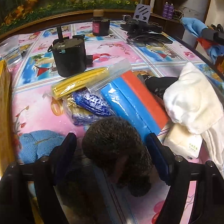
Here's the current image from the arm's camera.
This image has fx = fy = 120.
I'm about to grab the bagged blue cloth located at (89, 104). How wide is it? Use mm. Looks like 20 mm.
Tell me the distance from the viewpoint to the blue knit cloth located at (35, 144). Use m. The camera is 0.103 m from the blue knit cloth located at (35, 144).
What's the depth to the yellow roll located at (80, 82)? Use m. About 0.154 m from the camera.
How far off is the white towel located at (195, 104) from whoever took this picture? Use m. About 0.112 m.
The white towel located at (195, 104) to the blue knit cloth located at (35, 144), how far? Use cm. 18.5 cm or so.
